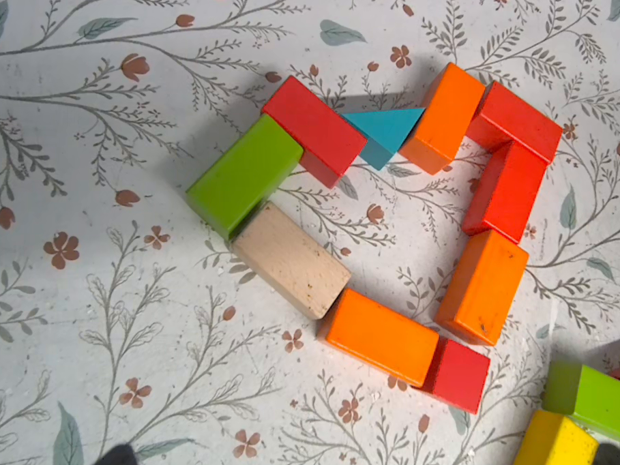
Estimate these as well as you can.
Give me the range from the camera to the spot at [7, 200]. (in meters) Leave out the unit. 0.256
Give me the range from the camera to the spot at [562, 7]. (in meters) Leave out the unit. 0.348
Give me the range from the camera to the spot at [296, 202]. (in meters) Leave out the unit. 0.282
Give me the range from the camera to the spot at [564, 325]. (in meters) Leave out the unit. 0.300
Give me the range from the camera to the spot at [75, 245]. (in meters) Leave out the unit. 0.258
Give me the range from the camera to the spot at [611, 436]. (in meters) Leave out the unit. 0.270
Range to the spot at [566, 27]? (in meters) Leave out the unit. 0.345
What's the 3D distance the spot at [562, 7] to the spot at [564, 325]? (in meters) Leave out the unit. 0.241
